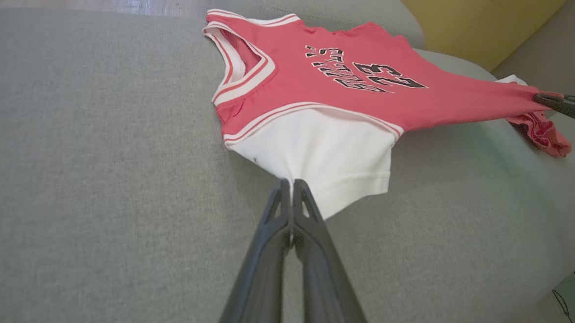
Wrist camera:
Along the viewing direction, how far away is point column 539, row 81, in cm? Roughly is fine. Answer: 72
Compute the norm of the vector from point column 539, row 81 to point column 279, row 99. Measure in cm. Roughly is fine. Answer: 97
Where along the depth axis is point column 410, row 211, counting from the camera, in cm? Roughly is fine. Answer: 25
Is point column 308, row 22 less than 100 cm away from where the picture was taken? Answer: Yes
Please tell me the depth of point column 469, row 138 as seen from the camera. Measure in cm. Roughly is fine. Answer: 35
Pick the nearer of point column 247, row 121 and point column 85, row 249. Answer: point column 85, row 249
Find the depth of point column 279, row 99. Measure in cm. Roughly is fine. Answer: 24
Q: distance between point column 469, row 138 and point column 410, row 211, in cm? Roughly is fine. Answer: 20
